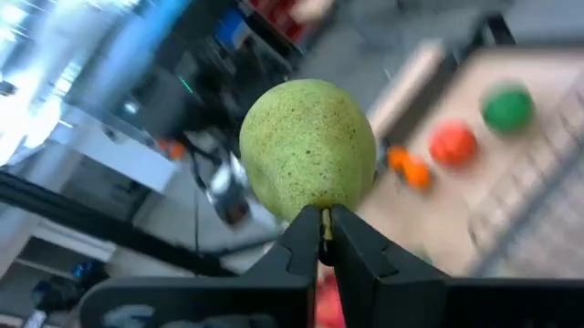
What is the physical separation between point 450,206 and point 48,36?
15.369 feet

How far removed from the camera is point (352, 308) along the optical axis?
74 mm

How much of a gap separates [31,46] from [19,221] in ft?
8.874

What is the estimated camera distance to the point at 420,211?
0.544 m

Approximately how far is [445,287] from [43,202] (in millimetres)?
617

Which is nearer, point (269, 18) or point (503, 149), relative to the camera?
point (503, 149)

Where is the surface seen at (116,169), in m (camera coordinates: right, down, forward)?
(-3.215, 0.077, 5.320)

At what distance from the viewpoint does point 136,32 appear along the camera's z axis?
4.213 metres

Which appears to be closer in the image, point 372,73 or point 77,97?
point 372,73

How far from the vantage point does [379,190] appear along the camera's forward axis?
65.1 cm

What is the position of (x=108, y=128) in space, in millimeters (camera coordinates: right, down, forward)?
(-3167, -631, 5003)

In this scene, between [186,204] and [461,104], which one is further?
[186,204]

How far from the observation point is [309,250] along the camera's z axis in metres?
0.069

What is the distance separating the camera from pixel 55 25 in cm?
352.6

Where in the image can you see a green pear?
(308, 148)

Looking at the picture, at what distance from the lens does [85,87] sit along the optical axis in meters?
4.267

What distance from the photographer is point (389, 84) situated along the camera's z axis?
2.382 m

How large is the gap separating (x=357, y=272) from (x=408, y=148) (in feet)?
2.074
